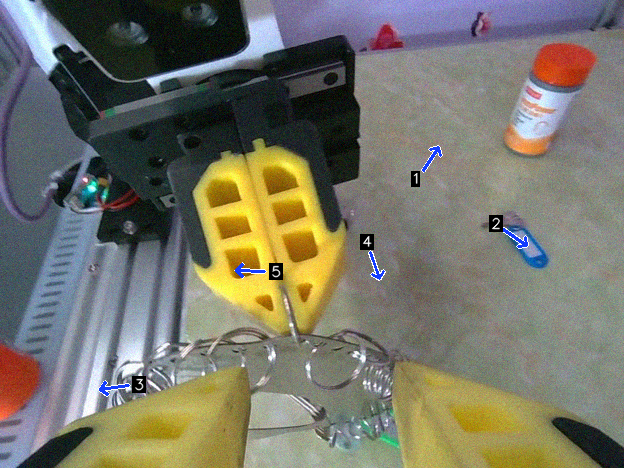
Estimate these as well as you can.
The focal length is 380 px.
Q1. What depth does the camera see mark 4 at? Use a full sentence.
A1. Seen from the camera, mark 4 lies at a depth of 34.4 cm.

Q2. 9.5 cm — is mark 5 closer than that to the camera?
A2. No

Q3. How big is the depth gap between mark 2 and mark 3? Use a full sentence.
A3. Subtracting the depth of mark 3 from that of mark 2 gives 6.2 cm.

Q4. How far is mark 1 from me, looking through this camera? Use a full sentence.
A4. The camera is separated from mark 1 by 45.4 cm.

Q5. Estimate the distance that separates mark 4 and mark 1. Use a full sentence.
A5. The real-world distance between mark 4 and mark 1 is approximately 20.3 cm.

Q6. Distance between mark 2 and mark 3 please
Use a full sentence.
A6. Mark 2 and mark 3 are 38.6 cm apart.

